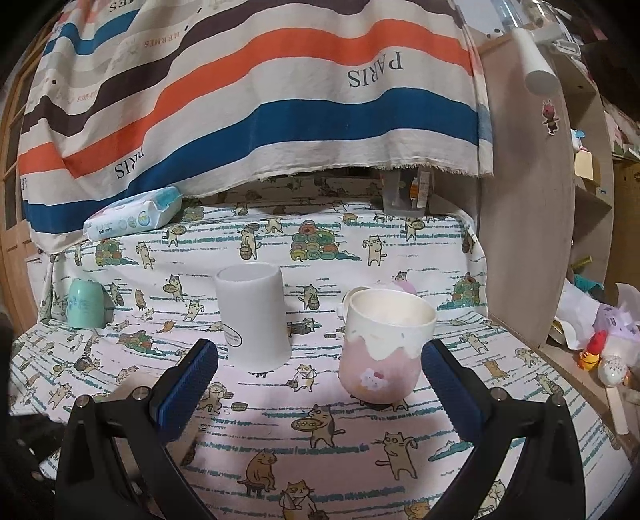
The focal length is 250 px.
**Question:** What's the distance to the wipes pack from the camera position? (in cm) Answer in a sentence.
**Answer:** It's about 32.7 cm away.

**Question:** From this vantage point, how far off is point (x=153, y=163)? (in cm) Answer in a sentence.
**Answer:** Point (x=153, y=163) sits about 37.5 cm away.

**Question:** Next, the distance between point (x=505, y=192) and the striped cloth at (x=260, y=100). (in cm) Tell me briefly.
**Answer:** 40.7 cm or so.

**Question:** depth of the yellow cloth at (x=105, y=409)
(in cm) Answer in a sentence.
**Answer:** I don't see any yellow cloth in this image.

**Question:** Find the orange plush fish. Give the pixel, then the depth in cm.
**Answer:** I can't tell, because I don't see any orange plush fish.

